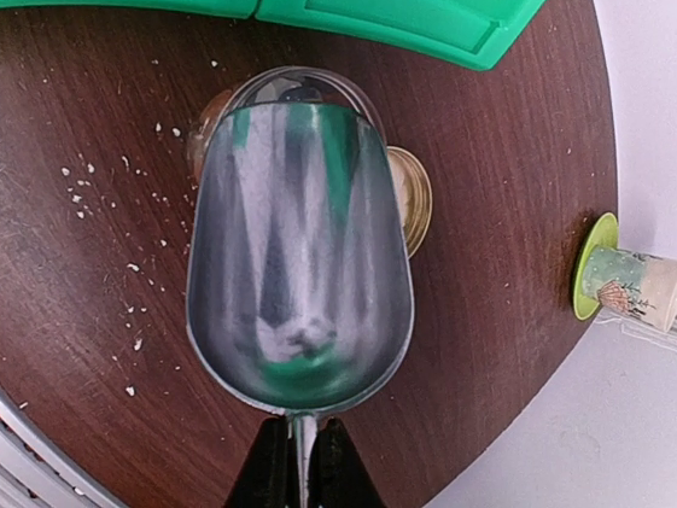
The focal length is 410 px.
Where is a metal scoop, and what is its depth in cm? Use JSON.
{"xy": [299, 303], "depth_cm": 9.4}
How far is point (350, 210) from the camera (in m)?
0.103
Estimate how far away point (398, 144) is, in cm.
27.2
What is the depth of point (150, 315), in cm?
21.6
